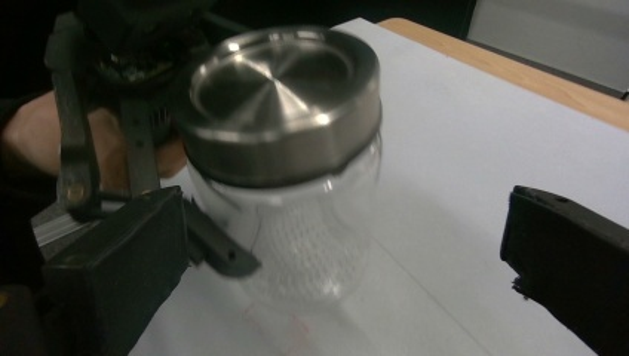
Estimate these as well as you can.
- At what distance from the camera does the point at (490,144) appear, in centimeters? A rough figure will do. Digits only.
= 34
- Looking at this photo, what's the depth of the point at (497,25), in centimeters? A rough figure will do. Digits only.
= 161
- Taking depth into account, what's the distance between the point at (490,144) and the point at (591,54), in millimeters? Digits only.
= 1534
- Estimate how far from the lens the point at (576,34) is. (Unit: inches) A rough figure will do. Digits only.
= 55
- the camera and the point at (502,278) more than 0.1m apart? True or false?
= True.
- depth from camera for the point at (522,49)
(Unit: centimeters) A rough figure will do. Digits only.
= 157
